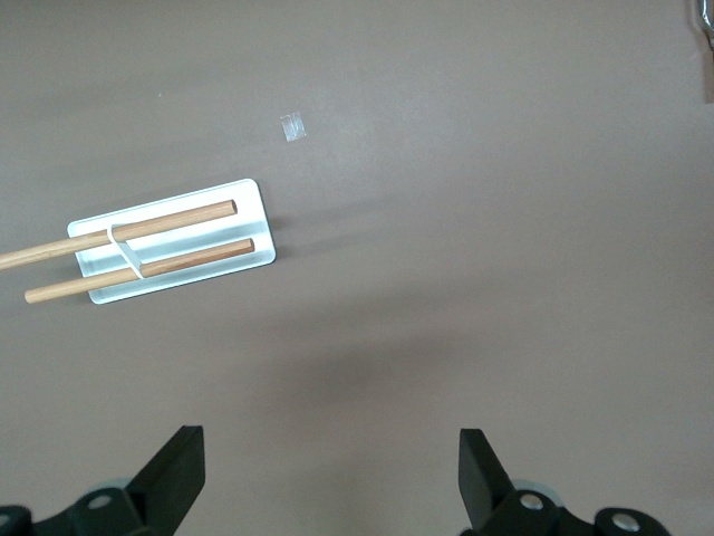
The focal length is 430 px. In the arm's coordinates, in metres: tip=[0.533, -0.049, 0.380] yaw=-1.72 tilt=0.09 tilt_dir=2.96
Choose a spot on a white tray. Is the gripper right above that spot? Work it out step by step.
White tray: at (249, 223)
Spot straight below the gripper: (353, 267)
Gap right in the image ≈ -0.126 m
Gap up in the image ≈ 0.057 m
Image right, in the arm's axes = (cos(yaw), sin(yaw)) = (cos(-1.72), sin(-1.72)) = (-0.149, -0.989)
Image up, in the arm's axes = (-sin(yaw), cos(yaw)) = (0.989, -0.149)
Move = gap right × image right + gap up × image up = -0.126 × (-0.149, -0.989) + 0.057 × (0.989, -0.149) = (0.075, 0.116) m
Target = tip + move = (0.533, -0.049) + (0.075, 0.116) = (0.608, 0.067) m
Length of the move = √(0.075² + 0.116²) = 0.138 m
Lined up (within 0.02 m)? 0.138 ≥ 0.02, so no
